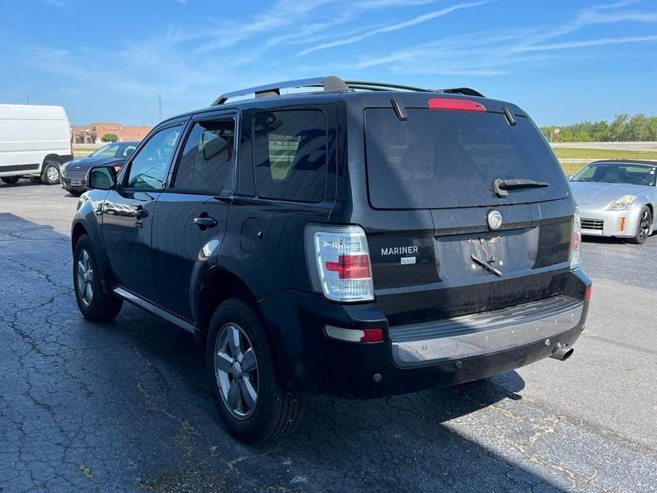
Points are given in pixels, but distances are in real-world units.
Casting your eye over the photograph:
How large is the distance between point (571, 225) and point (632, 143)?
8260cm

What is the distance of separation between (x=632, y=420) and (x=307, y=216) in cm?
248

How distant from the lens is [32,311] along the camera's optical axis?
5989 millimetres

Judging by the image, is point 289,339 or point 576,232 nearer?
point 289,339

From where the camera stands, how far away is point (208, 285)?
143 inches

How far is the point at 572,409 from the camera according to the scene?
12.8 ft

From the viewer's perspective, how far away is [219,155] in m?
3.87

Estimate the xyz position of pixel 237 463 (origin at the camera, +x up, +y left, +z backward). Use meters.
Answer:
(-1.15, 0.48, -3.23)

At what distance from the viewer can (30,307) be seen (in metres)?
6.14

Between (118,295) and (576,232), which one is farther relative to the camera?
(118,295)

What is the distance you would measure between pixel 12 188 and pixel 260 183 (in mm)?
21131

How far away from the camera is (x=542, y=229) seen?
3453mm

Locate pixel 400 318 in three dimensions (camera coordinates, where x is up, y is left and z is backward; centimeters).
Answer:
(-35, -35, -294)

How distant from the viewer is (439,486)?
118 inches

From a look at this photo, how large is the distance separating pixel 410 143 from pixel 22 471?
2.61 m

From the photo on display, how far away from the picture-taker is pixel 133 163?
16.7 ft

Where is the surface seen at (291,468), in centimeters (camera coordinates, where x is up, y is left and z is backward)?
(-116, 19, -318)

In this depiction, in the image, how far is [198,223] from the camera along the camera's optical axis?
377 centimetres

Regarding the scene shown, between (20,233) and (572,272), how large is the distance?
1017 centimetres

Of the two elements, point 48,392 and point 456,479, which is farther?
point 48,392

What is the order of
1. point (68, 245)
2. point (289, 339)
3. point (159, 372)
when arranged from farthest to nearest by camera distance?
point (68, 245)
point (159, 372)
point (289, 339)

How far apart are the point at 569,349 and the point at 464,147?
1.32 meters

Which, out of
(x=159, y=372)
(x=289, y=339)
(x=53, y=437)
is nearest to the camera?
(x=289, y=339)
